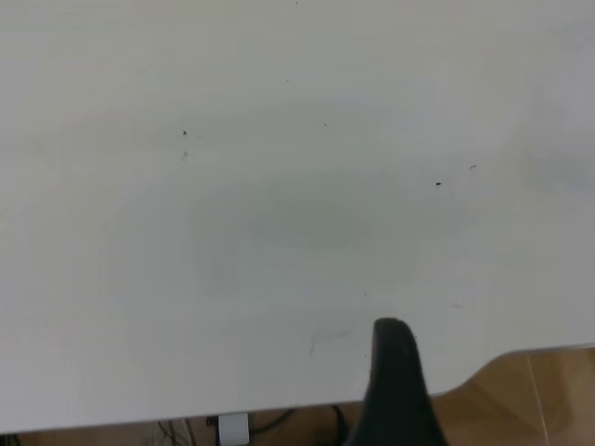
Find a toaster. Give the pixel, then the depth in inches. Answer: not in view
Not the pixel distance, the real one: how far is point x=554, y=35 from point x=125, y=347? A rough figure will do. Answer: 17 inches
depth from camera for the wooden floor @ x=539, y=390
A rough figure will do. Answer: 49 inches
